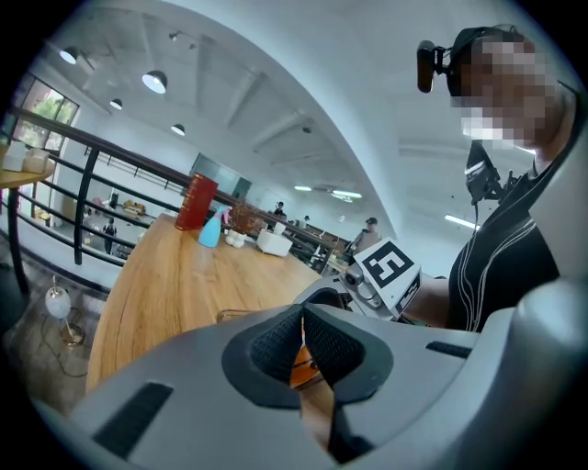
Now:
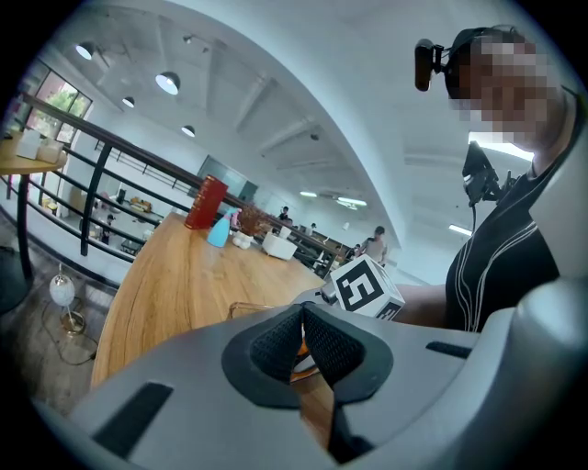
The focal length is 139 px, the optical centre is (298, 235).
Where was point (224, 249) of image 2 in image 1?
[217, 249]
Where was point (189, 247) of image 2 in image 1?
[180, 249]
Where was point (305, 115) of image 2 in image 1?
[297, 107]
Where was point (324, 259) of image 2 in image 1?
[321, 253]
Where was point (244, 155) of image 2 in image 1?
[236, 151]
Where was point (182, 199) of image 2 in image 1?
[174, 200]
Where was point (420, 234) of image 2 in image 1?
[416, 225]
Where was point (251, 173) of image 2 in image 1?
[244, 169]
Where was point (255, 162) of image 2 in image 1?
[248, 157]
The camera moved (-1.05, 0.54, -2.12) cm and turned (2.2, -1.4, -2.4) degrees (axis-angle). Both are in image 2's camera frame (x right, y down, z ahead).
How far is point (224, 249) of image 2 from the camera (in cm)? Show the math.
In image 1: (217, 249)
Lens distortion: too large to triangulate
Depth: about 60.2 cm
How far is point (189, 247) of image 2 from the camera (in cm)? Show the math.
In image 1: (180, 249)
Lens distortion: too large to triangulate
Depth: about 42.7 cm
